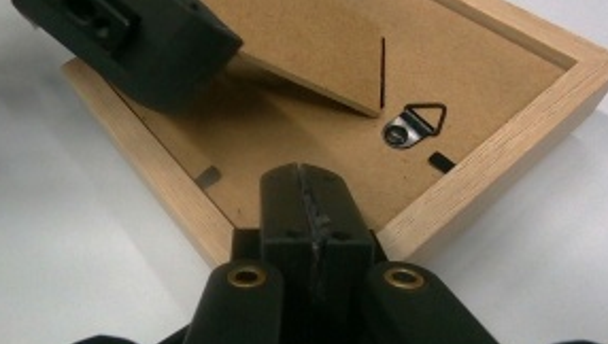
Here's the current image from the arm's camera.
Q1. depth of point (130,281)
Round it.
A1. Estimated at 0.13 meters.

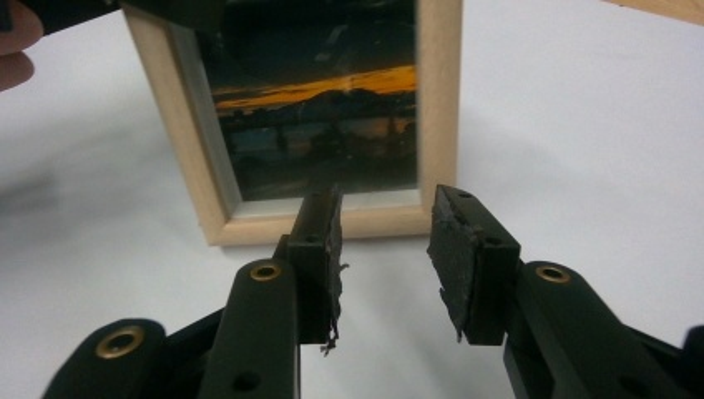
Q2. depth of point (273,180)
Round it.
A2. Estimated at 0.17 meters.

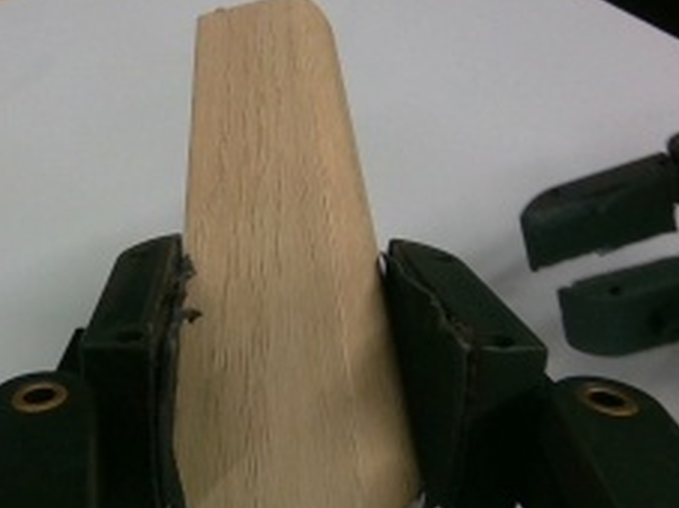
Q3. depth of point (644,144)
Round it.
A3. Estimated at 0.37 meters.

